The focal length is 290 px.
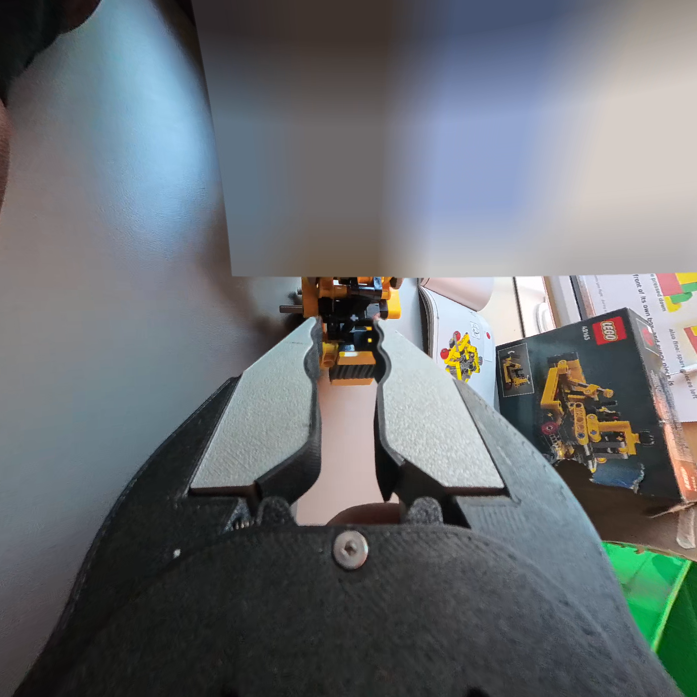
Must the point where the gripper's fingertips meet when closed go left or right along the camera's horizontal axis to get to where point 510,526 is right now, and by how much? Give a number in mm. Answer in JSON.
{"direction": "right", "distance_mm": 32}

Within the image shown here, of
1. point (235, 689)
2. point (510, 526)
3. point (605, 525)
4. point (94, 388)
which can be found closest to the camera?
point (235, 689)

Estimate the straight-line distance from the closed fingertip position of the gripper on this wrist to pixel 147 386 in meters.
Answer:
0.097

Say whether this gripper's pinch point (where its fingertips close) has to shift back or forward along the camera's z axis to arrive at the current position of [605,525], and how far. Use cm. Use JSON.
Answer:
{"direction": "forward", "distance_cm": 6.9}

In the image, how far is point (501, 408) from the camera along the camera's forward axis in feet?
1.022

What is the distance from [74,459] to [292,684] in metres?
0.122

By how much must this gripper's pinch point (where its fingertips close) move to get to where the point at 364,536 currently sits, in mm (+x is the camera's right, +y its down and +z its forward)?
(3, 47, -101)

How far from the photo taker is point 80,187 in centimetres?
13.3

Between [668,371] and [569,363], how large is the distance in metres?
0.114

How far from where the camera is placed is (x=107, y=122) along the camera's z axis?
147 millimetres

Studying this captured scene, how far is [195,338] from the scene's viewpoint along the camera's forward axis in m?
0.148

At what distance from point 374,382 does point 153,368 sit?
0.442 feet

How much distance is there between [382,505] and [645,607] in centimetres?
17.6

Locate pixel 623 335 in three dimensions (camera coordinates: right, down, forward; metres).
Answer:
(0.220, -0.011, 0.234)

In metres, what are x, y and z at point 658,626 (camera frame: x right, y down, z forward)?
(0.168, 0.150, 0.158)

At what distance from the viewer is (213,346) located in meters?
0.152

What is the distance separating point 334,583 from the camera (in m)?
0.046

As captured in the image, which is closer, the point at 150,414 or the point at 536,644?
the point at 536,644

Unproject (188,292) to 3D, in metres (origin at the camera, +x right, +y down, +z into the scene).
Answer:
(-0.082, -0.029, 0.151)

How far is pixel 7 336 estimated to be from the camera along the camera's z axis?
10.8 centimetres

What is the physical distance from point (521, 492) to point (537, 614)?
2.3 cm

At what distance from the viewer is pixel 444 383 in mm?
93

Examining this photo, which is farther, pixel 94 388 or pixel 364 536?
pixel 94 388

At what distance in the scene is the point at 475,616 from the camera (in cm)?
4.3

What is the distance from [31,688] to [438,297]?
0.291 meters

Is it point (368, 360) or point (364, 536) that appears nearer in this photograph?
point (364, 536)

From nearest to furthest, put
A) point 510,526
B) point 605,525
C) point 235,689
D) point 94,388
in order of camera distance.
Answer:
point 235,689, point 510,526, point 94,388, point 605,525
